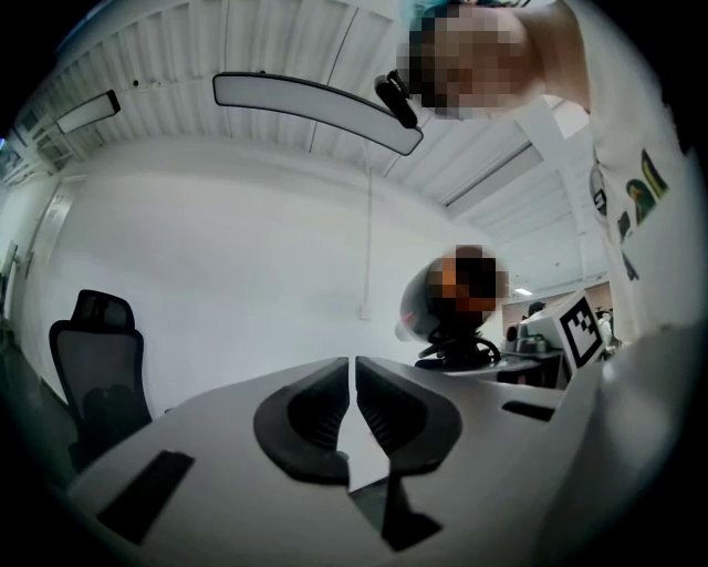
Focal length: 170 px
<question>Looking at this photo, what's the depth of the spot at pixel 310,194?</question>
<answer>107.1 cm</answer>
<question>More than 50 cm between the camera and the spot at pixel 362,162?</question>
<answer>yes</answer>
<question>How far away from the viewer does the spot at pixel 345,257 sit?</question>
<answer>105.3 cm</answer>
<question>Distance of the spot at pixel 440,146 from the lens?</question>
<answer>100.3 cm</answer>
